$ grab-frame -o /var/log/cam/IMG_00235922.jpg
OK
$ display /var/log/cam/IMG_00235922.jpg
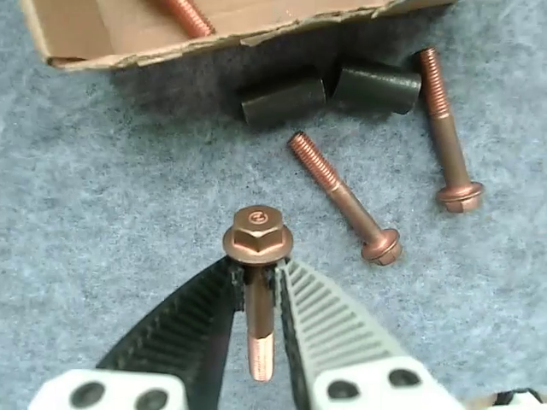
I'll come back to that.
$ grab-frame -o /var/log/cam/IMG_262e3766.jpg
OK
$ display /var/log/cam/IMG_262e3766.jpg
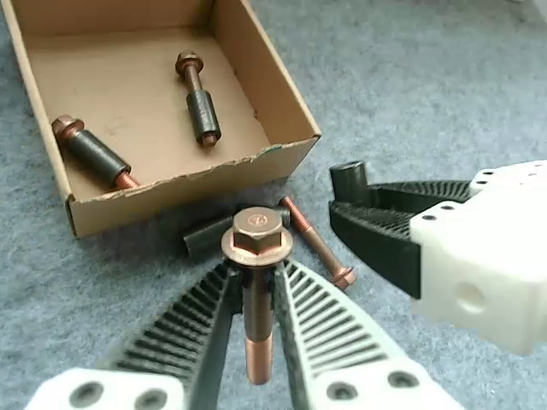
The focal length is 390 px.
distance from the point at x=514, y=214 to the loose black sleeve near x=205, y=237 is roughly 6.3 inches
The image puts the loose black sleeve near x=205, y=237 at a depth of 9.2 inches.
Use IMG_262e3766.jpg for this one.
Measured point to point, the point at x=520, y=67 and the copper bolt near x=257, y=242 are 19.3 inches apart.
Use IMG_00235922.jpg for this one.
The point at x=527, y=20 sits 6.5 inches from the camera.
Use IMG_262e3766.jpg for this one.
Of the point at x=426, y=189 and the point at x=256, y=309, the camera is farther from the point at x=426, y=189.
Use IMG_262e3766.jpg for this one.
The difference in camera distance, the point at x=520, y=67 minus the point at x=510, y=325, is 13.7 inches.
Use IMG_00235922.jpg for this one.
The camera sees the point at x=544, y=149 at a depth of 7.2 inches.
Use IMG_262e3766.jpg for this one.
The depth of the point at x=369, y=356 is 3.3 inches.
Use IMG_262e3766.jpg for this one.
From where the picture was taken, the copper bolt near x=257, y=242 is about 4.5 inches away.
